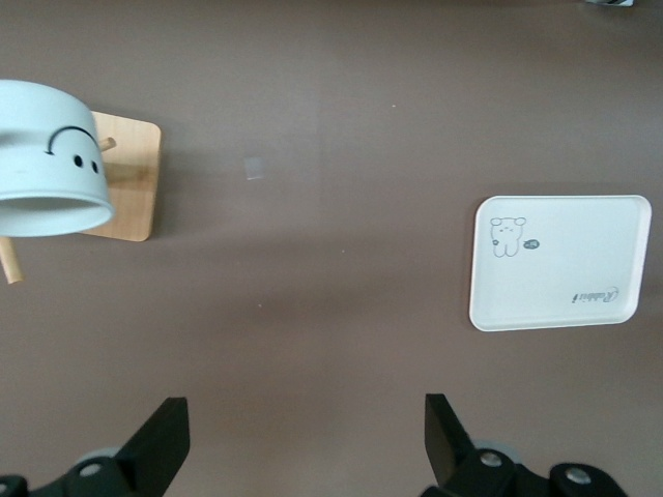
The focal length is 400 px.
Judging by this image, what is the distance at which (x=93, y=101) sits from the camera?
20.41 inches

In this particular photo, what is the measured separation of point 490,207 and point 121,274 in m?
0.553

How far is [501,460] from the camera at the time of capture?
103mm

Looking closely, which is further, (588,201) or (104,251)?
(588,201)

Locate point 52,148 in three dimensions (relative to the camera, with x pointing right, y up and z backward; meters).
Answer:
(-0.179, 0.066, -0.252)

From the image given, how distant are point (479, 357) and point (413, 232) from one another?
0.806 feet

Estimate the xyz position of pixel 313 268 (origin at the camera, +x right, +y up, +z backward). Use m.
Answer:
(-0.032, -0.023, -0.601)

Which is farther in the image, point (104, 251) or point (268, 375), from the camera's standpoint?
point (268, 375)

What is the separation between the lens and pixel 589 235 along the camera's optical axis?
0.653 metres

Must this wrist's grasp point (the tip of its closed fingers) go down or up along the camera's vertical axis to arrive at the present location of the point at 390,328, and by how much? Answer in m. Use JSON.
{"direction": "down", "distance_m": 0.058}

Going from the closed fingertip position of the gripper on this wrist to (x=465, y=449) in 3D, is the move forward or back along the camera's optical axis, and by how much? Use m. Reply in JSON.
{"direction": "back", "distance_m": 0.050}

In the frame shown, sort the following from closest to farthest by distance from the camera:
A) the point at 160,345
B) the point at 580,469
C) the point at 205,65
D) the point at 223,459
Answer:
the point at 580,469, the point at 205,65, the point at 160,345, the point at 223,459

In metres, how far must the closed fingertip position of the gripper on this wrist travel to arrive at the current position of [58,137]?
0.237

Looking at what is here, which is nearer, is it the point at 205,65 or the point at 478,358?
the point at 205,65

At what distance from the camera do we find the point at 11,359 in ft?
1.848

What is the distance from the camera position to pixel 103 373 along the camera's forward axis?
58.5cm

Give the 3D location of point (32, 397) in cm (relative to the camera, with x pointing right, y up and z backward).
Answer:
(-43.8, -20.9, -57.7)

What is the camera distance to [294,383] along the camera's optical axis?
63.0 centimetres

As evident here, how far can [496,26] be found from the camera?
572 mm

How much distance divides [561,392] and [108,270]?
768mm

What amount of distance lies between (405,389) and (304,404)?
0.168 m

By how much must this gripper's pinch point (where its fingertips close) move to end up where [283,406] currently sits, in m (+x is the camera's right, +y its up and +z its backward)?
(-0.071, -0.181, -0.470)

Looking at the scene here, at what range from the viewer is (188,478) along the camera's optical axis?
63.5 cm

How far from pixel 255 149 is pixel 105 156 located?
19.6 cm

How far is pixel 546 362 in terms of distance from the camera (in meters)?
0.689

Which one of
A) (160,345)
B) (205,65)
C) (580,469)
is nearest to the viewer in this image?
(580,469)

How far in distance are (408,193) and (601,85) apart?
0.343 metres
